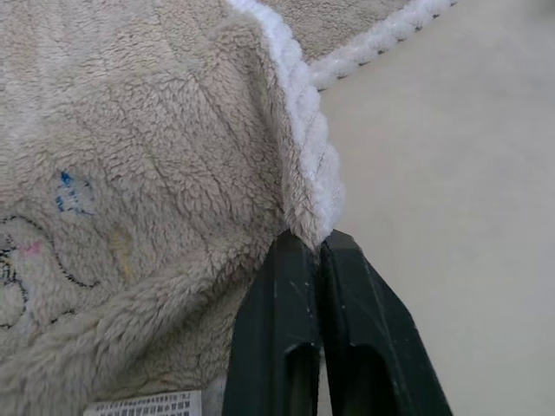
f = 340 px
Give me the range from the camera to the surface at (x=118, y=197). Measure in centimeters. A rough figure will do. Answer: I'd say 9 centimeters.
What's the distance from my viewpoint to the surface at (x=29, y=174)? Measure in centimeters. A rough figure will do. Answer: That's 9 centimeters.
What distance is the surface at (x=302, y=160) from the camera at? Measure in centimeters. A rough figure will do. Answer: The surface at (x=302, y=160) sits about 9 centimeters away.
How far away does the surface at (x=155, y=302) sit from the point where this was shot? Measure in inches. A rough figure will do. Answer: 3 inches, roughly.
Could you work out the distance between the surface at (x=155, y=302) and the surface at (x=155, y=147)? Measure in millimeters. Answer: It comes to 43 millimeters.
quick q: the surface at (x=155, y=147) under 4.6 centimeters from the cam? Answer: No
